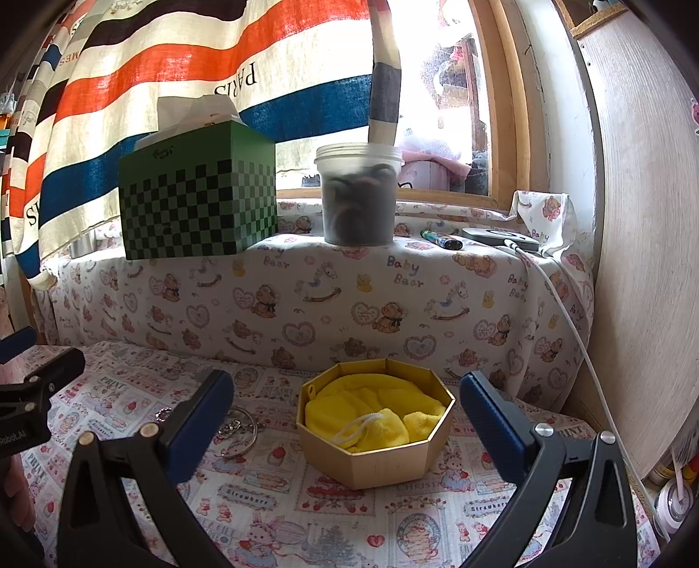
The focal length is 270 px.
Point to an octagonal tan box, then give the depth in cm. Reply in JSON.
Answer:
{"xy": [376, 455], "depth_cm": 14.1}

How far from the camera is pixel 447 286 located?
24.6 cm

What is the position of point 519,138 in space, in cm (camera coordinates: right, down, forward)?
(27.5, -25.0, 30.9)

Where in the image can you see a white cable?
(546,277)

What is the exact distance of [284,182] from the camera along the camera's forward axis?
37.0 centimetres

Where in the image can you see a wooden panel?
(647,219)

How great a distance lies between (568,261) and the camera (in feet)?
0.746

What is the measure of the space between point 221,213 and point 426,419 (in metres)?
0.247

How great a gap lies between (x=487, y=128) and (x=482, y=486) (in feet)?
1.596

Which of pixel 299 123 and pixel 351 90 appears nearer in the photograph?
pixel 351 90

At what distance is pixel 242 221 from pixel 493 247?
10.33 inches

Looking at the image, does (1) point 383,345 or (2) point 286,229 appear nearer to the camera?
(1) point 383,345

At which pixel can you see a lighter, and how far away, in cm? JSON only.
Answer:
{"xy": [439, 238], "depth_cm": 27.3}

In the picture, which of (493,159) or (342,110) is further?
(493,159)

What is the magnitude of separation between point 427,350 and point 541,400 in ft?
0.685

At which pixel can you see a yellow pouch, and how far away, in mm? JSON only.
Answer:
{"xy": [376, 415], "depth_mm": 163}

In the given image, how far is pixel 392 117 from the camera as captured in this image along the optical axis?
22.9 centimetres

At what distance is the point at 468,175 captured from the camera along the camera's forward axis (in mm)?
413

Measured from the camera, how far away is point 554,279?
0.758 feet

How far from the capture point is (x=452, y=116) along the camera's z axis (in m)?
0.377

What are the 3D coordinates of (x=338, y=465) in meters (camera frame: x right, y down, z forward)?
(-0.006, 0.111, 0.150)

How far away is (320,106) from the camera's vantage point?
24.8 centimetres
